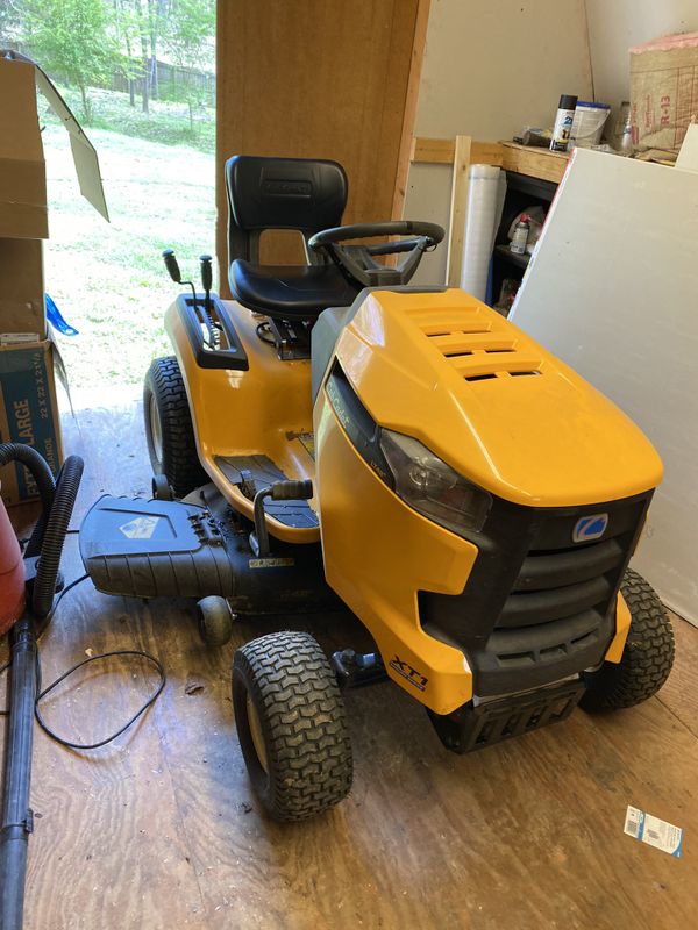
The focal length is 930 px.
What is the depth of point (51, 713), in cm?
202.3
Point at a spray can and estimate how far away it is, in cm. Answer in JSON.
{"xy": [563, 123], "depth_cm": 303.4}
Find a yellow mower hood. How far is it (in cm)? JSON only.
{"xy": [492, 401], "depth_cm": 166.5}
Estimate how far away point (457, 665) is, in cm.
164.1
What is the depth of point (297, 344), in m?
2.561
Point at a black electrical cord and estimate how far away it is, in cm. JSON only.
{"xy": [80, 665], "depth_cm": 213.8}
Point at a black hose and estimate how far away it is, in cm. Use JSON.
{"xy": [56, 536], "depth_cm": 216.1}
